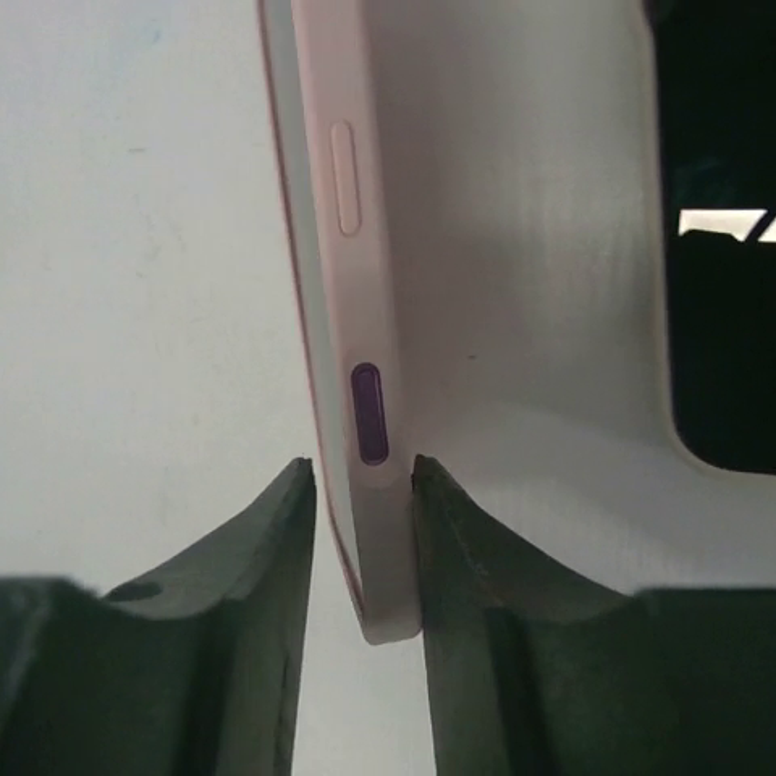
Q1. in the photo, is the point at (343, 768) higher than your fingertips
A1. No.

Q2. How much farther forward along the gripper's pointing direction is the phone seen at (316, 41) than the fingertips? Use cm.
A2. It's 2.8 cm.

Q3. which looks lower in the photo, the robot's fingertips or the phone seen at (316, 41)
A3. In the photo, the robot's fingertips appear lower than the phone seen at (316, 41).

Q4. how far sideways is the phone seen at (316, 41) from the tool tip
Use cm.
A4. Around 0.7 cm left.

